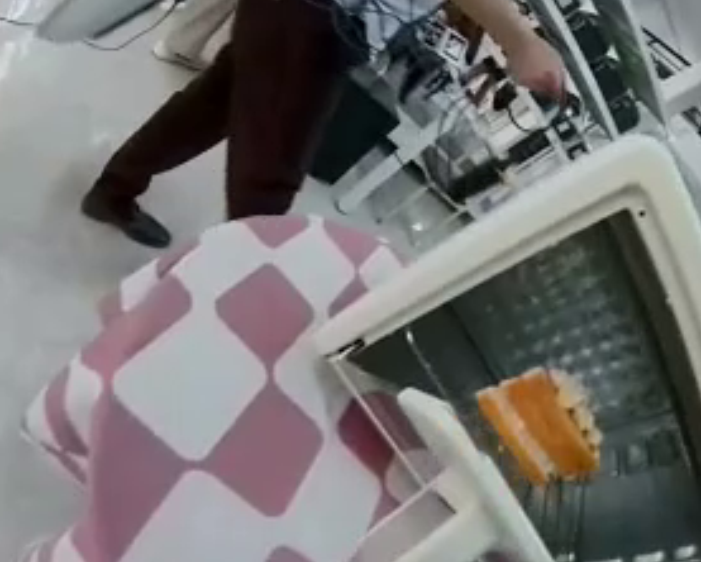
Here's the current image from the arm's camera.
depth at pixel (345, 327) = 27 cm
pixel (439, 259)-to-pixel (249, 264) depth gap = 9 cm
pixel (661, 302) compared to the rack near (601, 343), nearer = Pixel (661, 302)
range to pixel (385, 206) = 235 cm
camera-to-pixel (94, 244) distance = 98 cm
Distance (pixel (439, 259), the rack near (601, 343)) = 32 cm
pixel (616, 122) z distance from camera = 253 cm
